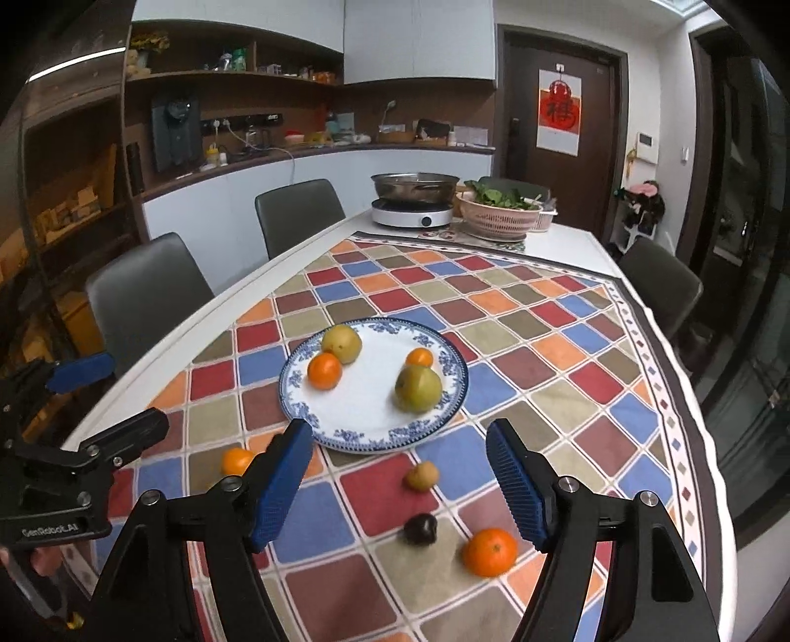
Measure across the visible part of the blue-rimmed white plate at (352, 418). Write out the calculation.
Real size ≈ 21.2 cm
Edge pixels: (279, 384), (467, 384)
Size in pixels = 467 - 279 = 188 px
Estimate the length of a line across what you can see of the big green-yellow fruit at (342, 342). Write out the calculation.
Real size ≈ 4.7 cm
Edge pixels: (326, 332), (359, 354)
Size in pixels = √((359 - 326)² + (354 - 332)²) = 40 px
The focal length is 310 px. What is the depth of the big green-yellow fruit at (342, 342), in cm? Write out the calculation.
Distance from the camera = focal length · real size / size in pixels = 310 · 4.7 / 40 = 36.4 cm
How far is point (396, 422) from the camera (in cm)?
29.8
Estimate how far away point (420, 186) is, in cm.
71.4
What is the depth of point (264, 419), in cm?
30.3
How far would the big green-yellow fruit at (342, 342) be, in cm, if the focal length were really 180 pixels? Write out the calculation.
Distance from the camera = focal length · real size / size in pixels = 180 · 4.7 / 40 = 21.1 cm
